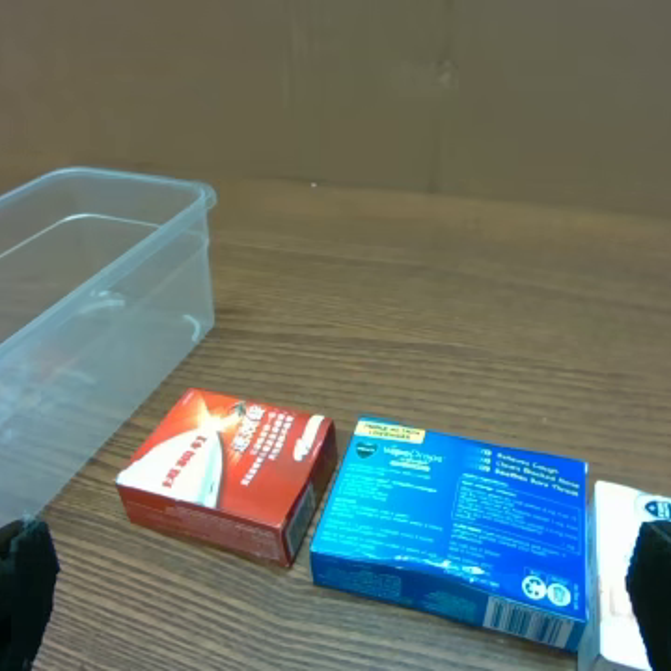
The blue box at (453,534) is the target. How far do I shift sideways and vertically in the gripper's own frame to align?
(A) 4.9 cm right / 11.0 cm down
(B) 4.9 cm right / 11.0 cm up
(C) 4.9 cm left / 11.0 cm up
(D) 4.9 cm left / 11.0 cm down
A
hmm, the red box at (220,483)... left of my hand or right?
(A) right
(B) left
B
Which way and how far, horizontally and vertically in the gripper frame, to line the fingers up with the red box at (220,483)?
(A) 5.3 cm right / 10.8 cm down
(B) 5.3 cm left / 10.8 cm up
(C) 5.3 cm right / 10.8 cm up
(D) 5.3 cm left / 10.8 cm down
D
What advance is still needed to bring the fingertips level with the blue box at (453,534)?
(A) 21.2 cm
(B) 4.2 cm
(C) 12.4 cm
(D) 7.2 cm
C
